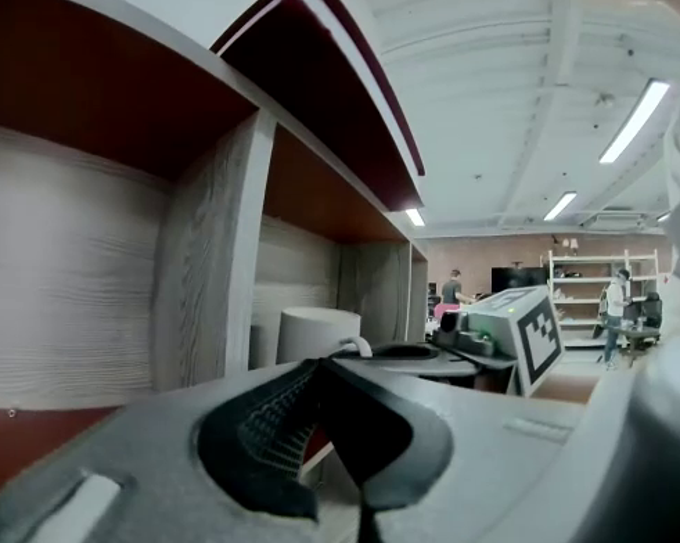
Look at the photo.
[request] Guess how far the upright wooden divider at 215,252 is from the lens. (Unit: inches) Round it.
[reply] 3 inches.
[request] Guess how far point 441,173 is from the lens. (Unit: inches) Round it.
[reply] 115 inches.
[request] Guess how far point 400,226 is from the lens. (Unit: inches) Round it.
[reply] 11 inches.
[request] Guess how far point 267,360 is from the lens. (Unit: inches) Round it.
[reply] 10 inches.
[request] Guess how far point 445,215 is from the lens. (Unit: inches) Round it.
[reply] 179 inches.
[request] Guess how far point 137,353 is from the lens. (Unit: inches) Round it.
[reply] 5 inches.
